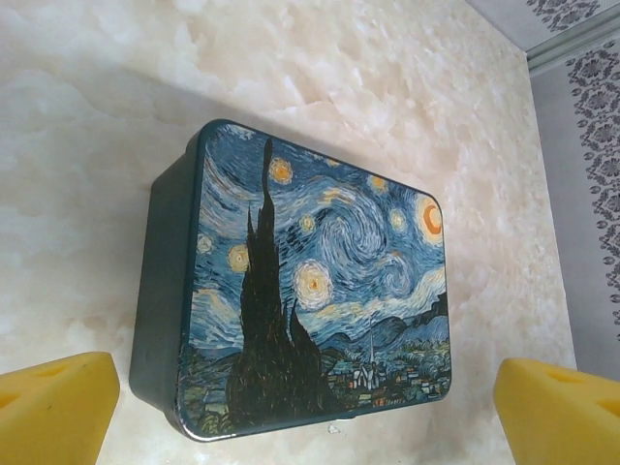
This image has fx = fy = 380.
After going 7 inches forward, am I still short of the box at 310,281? No
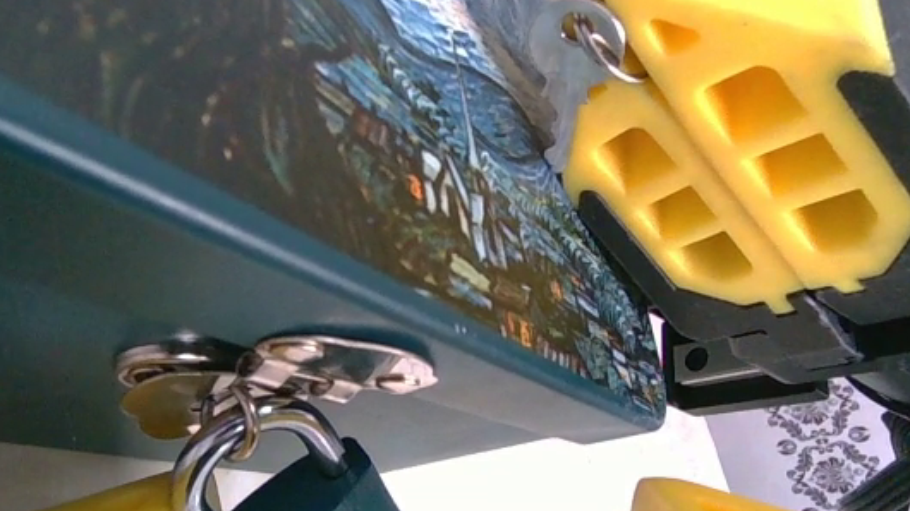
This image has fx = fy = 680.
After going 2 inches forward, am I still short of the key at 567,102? No
